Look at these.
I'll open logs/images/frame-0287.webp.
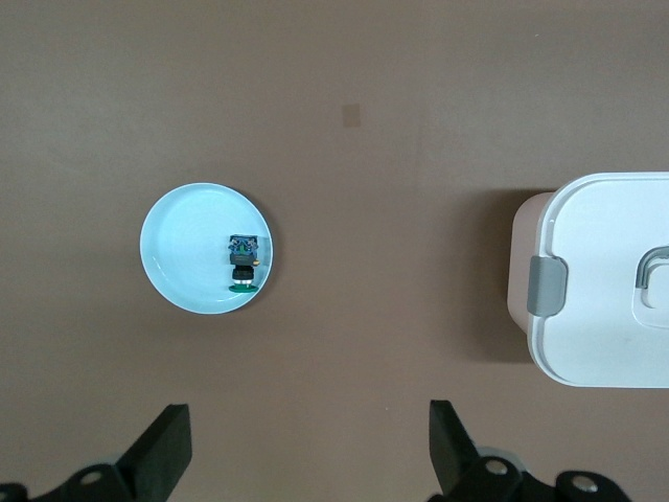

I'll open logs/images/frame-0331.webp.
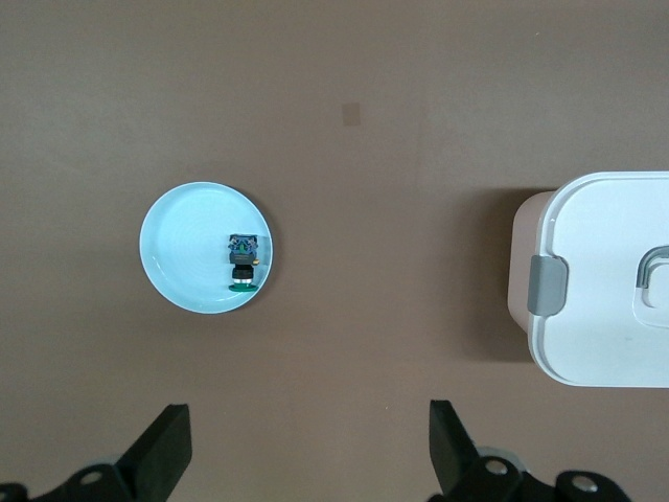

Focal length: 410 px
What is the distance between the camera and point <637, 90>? Point <637, 90> sits about 0.537 metres away.
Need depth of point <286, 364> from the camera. The depth is 0.605 metres.
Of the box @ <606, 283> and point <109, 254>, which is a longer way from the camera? Probably point <109, 254>.
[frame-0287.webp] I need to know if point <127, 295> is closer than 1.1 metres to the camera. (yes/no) yes
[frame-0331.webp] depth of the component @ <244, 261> Roughly 0.550 metres.
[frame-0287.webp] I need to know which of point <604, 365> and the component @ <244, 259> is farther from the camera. The component @ <244, 259>.
